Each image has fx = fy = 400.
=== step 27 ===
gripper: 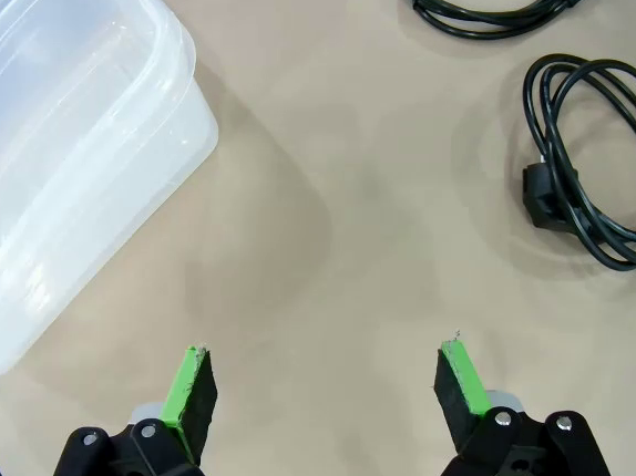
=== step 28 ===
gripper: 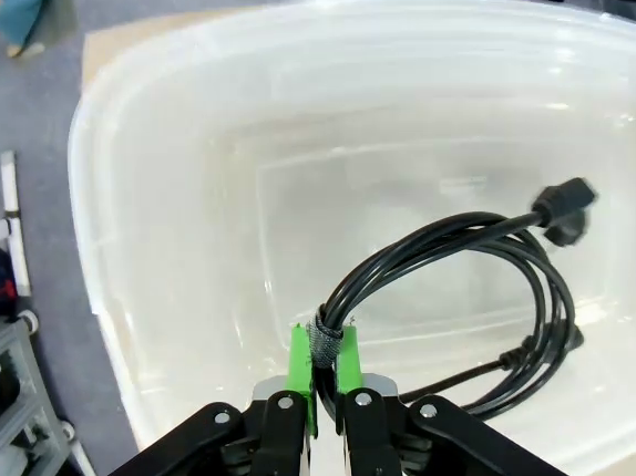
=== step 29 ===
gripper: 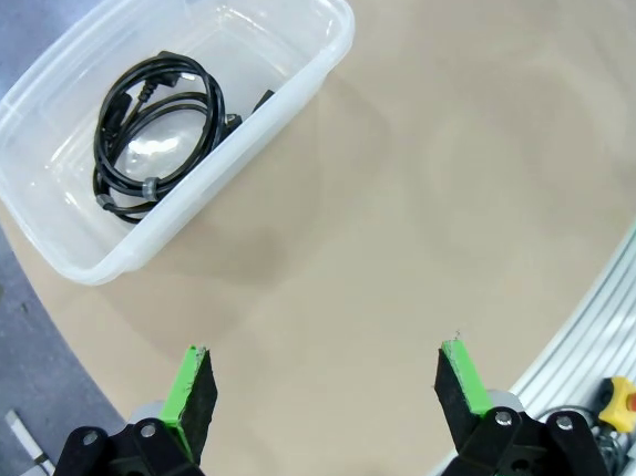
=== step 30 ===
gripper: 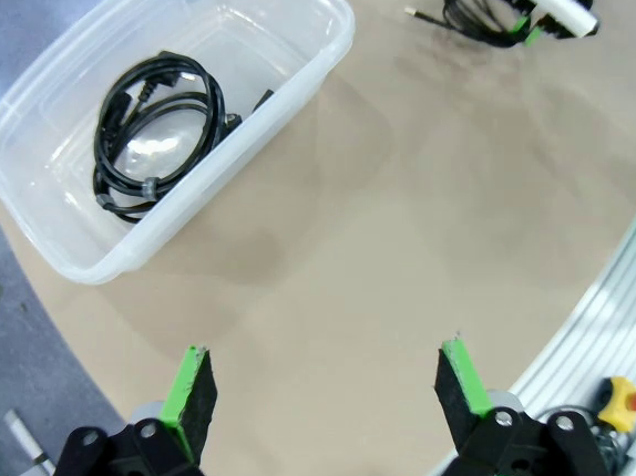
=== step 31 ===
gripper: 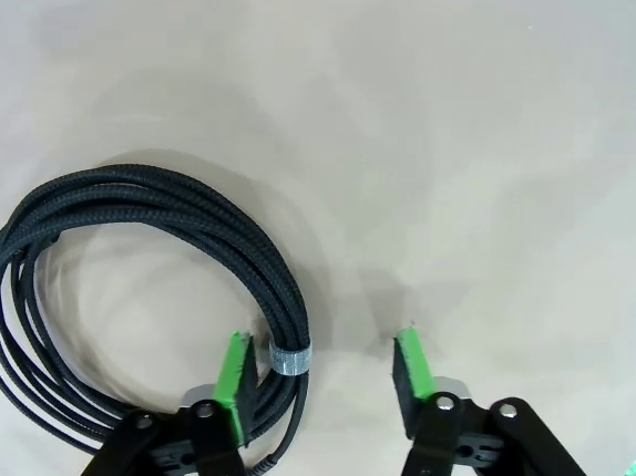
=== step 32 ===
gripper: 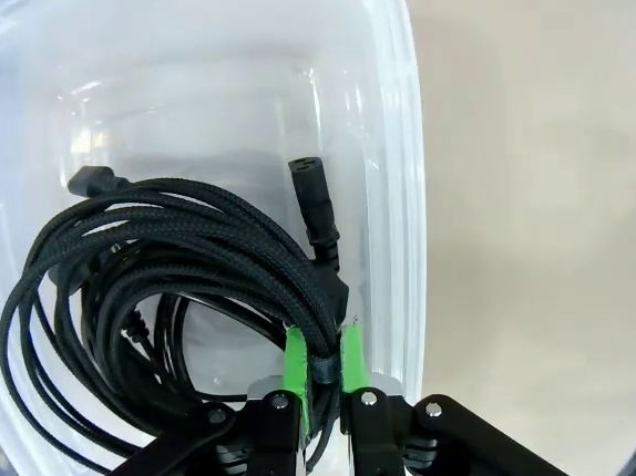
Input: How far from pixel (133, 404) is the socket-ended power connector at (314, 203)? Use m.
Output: Around 0.126 meters.
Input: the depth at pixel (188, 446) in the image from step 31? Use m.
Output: Its depth is about 0.091 meters.
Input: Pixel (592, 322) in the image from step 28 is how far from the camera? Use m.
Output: About 0.244 meters from the camera.
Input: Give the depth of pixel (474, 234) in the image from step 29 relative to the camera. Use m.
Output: Roughly 0.415 meters from the viewpoint.
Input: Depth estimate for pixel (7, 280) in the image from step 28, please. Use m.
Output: Roughly 1.089 meters.
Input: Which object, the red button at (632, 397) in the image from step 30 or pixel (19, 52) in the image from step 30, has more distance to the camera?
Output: That would be pixel (19, 52) in the image from step 30.
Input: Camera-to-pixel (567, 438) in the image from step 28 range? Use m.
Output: Maybe 0.172 meters.
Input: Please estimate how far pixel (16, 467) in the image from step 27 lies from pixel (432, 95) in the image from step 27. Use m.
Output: The distance is about 0.482 meters.
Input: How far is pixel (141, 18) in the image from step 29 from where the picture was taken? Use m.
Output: I'd estimate 0.346 meters.
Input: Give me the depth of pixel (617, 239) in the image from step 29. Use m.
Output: Depth: 0.437 meters.
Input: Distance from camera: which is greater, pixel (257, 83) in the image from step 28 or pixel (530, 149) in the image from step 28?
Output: The farther one is pixel (530, 149) in the image from step 28.
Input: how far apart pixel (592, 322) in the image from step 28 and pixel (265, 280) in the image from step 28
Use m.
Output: The distance is about 0.237 meters.
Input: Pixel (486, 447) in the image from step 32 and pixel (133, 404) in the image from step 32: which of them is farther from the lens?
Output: Pixel (133, 404) in the image from step 32, it's more distant.
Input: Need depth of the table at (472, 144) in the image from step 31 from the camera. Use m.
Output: About 0.131 meters from the camera.
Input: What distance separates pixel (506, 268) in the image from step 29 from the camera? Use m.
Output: It's 0.412 meters away.
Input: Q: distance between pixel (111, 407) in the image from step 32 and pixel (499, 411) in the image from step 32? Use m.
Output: That's roughly 0.278 meters.
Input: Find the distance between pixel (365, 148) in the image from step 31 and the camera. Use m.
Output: Roughly 0.131 meters.
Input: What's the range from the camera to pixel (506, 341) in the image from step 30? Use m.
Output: Approximately 0.399 meters.
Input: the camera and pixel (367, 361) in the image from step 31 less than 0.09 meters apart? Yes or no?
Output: no
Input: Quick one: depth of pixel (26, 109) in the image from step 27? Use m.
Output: 0.277 meters or so.
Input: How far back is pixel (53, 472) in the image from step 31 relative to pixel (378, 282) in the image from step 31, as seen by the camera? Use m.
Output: 0.048 meters.
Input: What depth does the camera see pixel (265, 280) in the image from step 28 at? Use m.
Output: It's roughly 0.235 meters from the lens.
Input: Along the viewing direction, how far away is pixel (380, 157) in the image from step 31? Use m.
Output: It's roughly 0.133 meters from the lens.
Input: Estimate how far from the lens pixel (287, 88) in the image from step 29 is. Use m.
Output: 0.303 meters from the camera.
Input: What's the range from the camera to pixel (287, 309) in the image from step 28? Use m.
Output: Roughly 0.239 meters.
